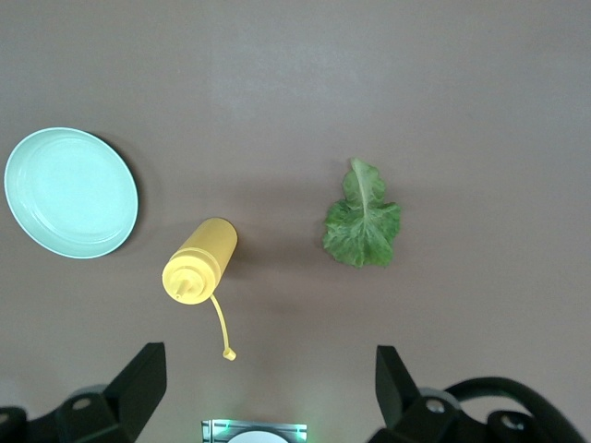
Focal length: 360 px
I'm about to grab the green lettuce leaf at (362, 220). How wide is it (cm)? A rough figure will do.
11 cm

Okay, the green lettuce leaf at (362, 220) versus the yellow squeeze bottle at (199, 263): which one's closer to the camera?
the yellow squeeze bottle

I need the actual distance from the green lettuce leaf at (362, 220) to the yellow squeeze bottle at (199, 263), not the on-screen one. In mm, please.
251 mm

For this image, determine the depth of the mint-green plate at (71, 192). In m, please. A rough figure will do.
0.55 m

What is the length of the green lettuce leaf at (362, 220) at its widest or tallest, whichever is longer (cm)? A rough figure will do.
15 cm

